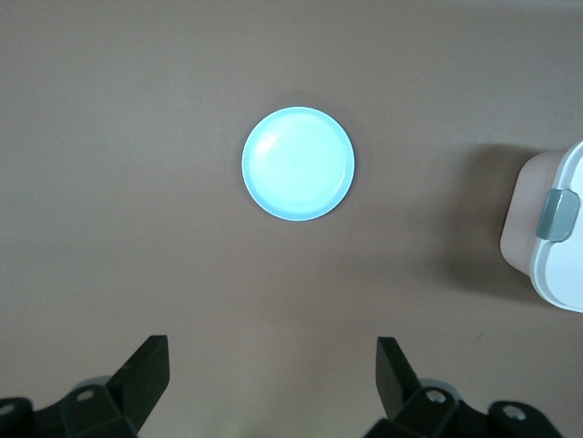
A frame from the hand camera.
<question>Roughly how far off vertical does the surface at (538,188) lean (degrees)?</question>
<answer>9 degrees.</answer>
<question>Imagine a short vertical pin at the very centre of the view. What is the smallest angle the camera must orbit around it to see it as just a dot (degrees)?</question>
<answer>9 degrees.</answer>
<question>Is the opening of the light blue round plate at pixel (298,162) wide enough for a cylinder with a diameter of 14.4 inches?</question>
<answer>No.</answer>
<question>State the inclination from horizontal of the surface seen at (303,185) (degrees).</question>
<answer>1 degree.</answer>
